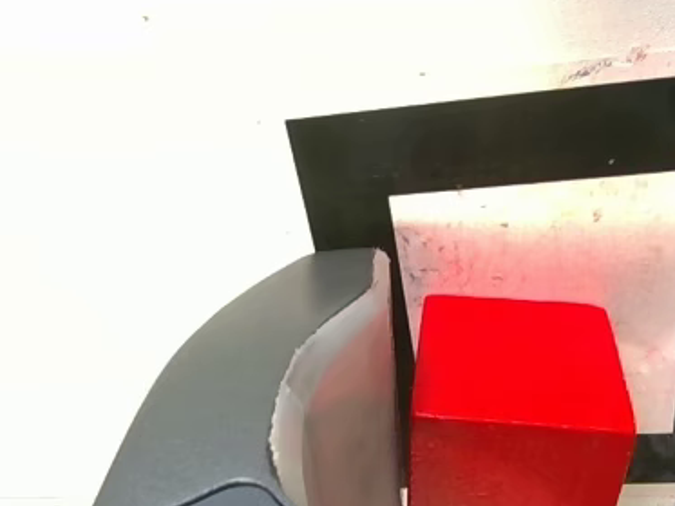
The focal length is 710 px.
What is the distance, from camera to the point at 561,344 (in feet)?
0.457

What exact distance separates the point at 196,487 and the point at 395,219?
87 millimetres

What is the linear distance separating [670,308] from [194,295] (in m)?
0.108

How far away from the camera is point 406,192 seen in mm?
146

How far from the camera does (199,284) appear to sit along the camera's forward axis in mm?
167

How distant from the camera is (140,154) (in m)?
0.153

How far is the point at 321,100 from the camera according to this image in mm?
140

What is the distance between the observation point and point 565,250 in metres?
0.146

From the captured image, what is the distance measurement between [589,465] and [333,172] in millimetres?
76

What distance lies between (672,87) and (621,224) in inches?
1.12

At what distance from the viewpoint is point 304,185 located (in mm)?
150

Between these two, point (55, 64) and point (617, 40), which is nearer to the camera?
point (617, 40)

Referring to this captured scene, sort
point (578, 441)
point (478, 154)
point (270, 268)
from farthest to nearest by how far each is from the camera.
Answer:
1. point (270, 268)
2. point (478, 154)
3. point (578, 441)

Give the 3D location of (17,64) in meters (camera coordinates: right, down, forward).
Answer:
(-0.063, -0.037, 0.148)

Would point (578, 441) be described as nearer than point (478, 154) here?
Yes

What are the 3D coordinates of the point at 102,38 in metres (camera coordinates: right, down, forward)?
(-0.045, -0.041, 0.142)

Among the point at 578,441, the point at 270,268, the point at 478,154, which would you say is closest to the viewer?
the point at 578,441

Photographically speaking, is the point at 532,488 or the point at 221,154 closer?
the point at 532,488

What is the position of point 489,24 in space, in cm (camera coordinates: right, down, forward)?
(2.7, -4.0, 12.8)

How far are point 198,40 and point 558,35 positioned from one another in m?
0.066

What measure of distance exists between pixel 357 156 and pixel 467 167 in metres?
0.022

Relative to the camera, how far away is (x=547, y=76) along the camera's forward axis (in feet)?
0.427

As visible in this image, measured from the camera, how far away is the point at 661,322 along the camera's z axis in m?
0.151
